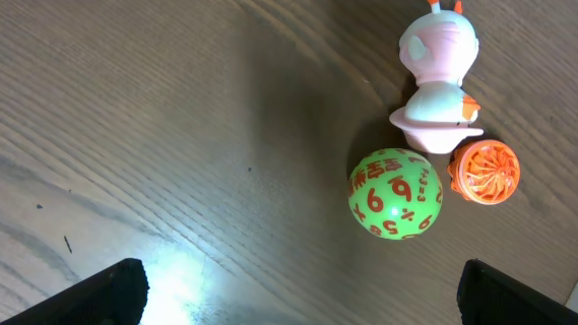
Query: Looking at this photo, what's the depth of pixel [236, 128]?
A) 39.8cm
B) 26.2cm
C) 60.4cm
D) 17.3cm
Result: B
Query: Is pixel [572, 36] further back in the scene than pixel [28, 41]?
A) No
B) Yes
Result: B
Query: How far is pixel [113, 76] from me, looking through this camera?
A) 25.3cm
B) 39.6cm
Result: A
